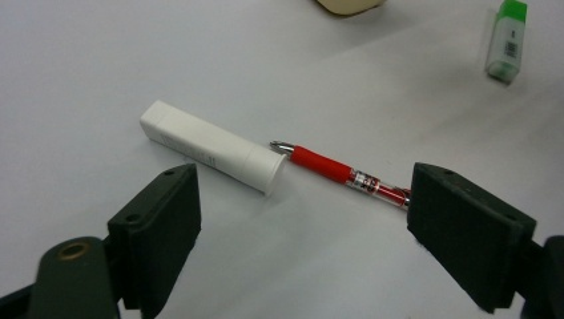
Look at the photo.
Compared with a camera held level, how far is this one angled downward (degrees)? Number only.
59

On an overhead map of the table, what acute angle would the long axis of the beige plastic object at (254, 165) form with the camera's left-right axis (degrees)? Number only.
26

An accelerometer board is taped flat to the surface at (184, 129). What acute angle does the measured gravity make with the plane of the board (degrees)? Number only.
85

